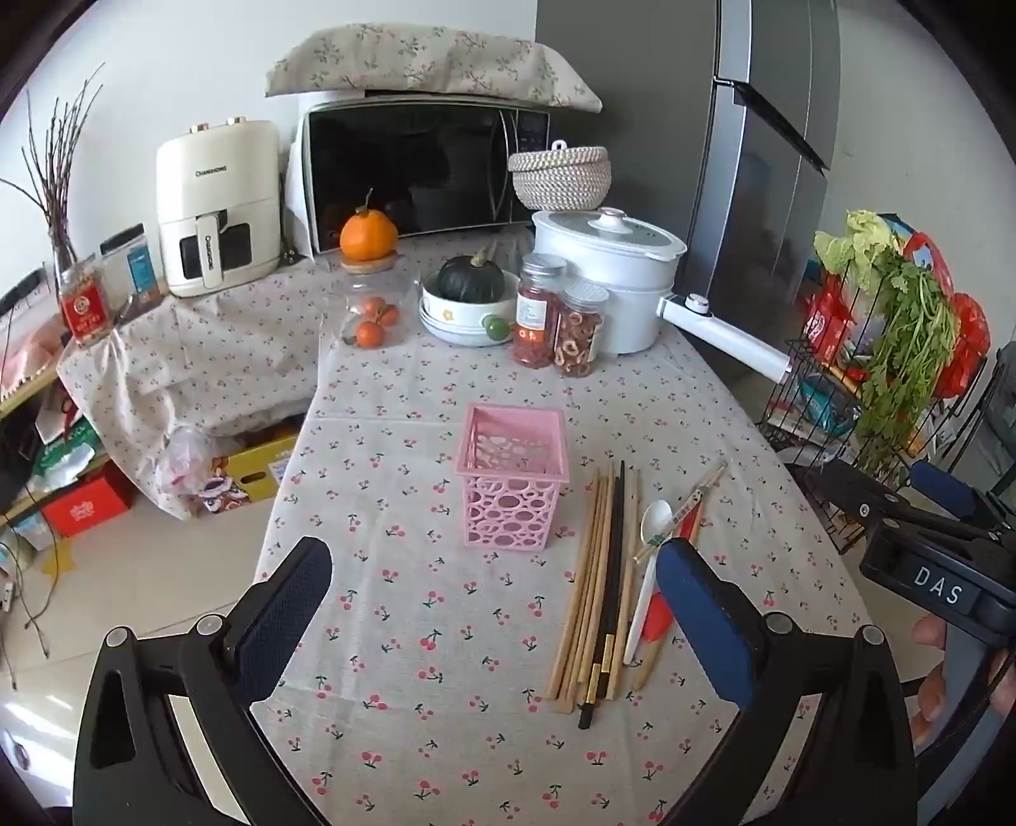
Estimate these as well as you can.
Is the pink perforated basket at x=513, y=451 closer to the camera or farther from it than the microwave at x=428, y=159?
Answer:
Closer
does moving the bowl at x=446, y=311 to the pink perforated basket at x=513, y=451 mean bringing it closer to the camera or farther from the camera?
Answer:
Closer
With the white pot at x=608, y=248 as the goal, is the required motion of the microwave at x=428, y=159 to the left or to the right in the image?
Answer:
Right
Given that the white pot at x=608, y=248 won't move, must the bowl at x=446, y=311 go left or right to reach it?
Answer:
Right
Does the pink perforated basket at x=513, y=451 measure over 10 cm across?
Answer:
Nope
